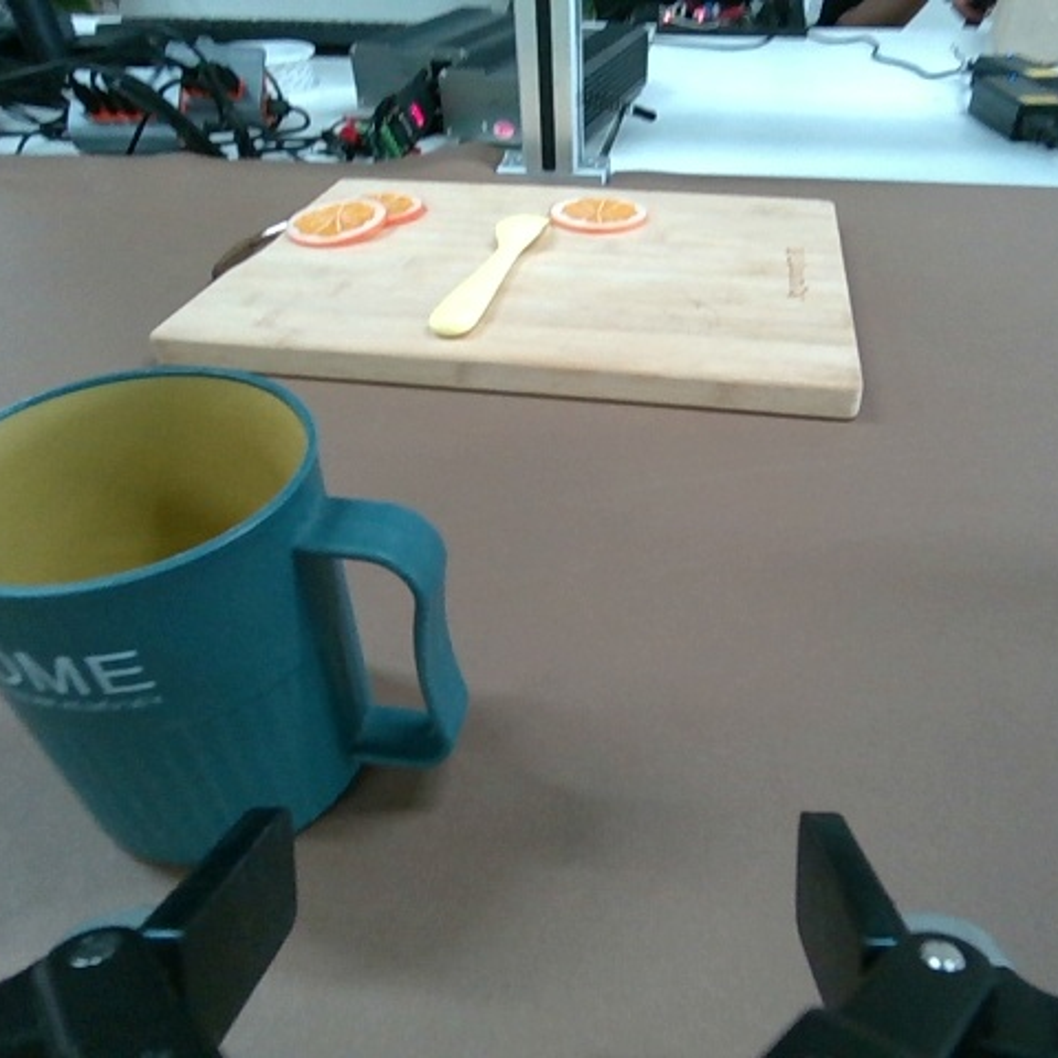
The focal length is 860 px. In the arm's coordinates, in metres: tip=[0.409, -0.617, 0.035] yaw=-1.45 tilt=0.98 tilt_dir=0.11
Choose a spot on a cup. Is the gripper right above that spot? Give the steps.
Cup: pixel (131, 541)
Going straight down, the gripper lands at: (555, 967)
Offset right in the picture ≈ -0.115 m
Offset up in the picture ≈ 0.091 m
Picture right, in the arm's axes = (cos(yaw), sin(yaw)) = (cos(-1.45), sin(-1.45)) = (0.121, -0.993)
Picture up, in the arm's axes = (-sin(yaw), cos(yaw)) = (0.993, 0.121)
Move = offset right × picture right + offset up × picture up = -0.115 × (0.121, -0.993) + 0.091 × (0.993, 0.121) = (0.076, 0.125) m
Target = tip + move = (0.409, -0.617) + (0.076, 0.125) = (0.485, -0.492) m
Length of the move = √(0.076² + 0.125²) = 0.146 m
Lined up (within 0.02 m)? 0.146 ≥ 0.02, so no
